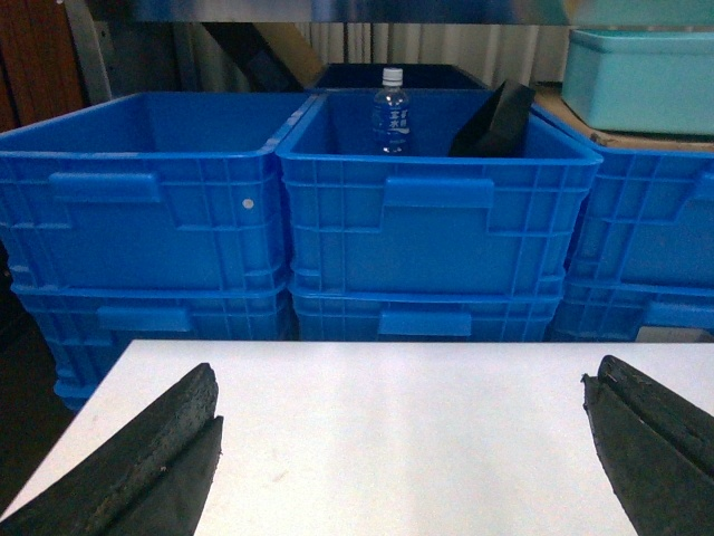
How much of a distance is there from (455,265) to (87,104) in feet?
2.304

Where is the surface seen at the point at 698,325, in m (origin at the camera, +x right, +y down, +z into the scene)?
(0.401, 0.059, 0.540)

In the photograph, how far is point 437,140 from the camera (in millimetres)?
808

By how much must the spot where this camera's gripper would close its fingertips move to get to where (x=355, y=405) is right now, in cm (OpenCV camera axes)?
(-1.9, 10.1, 33.1)

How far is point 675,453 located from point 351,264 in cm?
41.7

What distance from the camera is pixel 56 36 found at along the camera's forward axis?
0.724m

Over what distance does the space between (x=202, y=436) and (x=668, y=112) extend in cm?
61.1

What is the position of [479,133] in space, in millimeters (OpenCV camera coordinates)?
(173, -220, 689)

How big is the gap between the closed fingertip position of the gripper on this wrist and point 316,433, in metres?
0.329

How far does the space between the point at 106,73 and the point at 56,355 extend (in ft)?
1.409

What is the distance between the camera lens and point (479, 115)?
70.5 cm

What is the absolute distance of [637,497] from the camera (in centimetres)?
8.5

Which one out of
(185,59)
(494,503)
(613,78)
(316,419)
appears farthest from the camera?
(185,59)

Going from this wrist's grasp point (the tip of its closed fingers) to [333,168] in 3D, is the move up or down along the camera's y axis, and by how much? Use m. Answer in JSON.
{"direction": "up", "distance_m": 0.126}

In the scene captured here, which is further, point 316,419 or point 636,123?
point 636,123

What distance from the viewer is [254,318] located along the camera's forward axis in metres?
0.519

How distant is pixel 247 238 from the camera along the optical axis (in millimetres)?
469

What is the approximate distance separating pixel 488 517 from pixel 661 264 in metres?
0.363

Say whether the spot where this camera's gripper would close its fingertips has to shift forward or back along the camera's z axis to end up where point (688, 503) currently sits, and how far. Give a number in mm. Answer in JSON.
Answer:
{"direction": "back", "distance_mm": 23}

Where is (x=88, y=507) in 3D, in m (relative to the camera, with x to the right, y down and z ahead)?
(-0.039, 0.032, 0.063)

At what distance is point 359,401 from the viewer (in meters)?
0.437

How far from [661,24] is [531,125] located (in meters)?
0.295

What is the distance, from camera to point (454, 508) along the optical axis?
341 mm

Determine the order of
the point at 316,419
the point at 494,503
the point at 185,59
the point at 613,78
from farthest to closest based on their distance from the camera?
1. the point at 185,59
2. the point at 613,78
3. the point at 316,419
4. the point at 494,503

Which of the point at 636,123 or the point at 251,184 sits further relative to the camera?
the point at 636,123

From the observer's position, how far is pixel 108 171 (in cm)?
42.7

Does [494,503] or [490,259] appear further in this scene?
[490,259]
